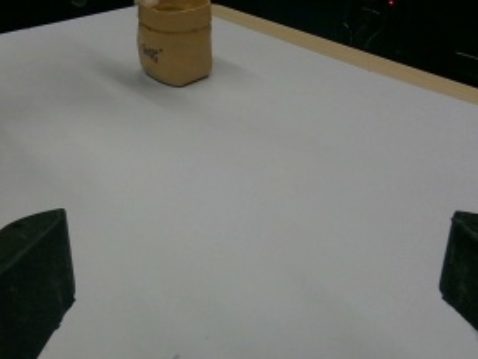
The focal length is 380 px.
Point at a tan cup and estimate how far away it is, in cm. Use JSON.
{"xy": [175, 37], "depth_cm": 37.1}
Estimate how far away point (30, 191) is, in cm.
27.8
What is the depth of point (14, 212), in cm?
26.1
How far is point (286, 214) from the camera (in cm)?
26.1
